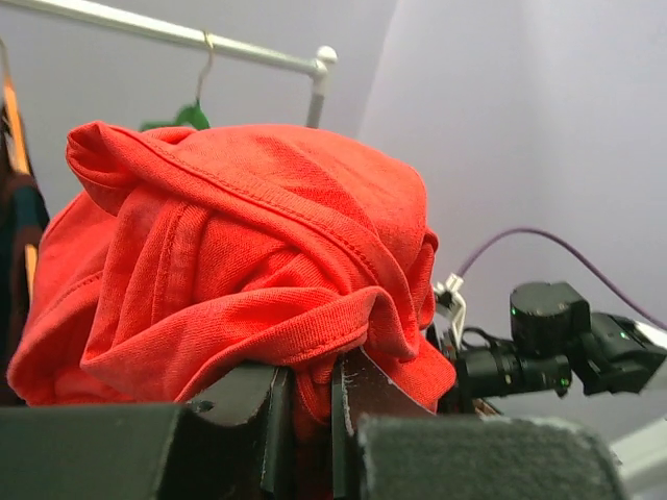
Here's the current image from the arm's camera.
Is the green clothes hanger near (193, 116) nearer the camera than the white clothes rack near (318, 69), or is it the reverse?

green clothes hanger

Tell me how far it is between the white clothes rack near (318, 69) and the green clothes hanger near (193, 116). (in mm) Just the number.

204

